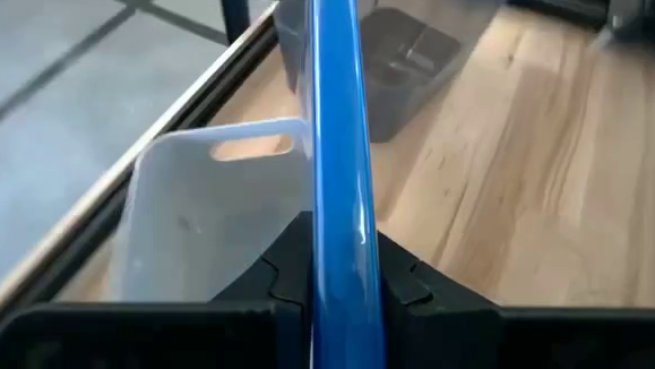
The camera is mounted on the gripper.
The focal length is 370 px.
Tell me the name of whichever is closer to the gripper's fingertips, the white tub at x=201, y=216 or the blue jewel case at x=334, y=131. blue jewel case
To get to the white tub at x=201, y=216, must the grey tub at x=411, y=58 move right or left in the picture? left
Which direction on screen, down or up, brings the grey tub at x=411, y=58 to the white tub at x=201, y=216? down
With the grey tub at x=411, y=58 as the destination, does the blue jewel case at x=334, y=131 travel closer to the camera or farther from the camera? farther
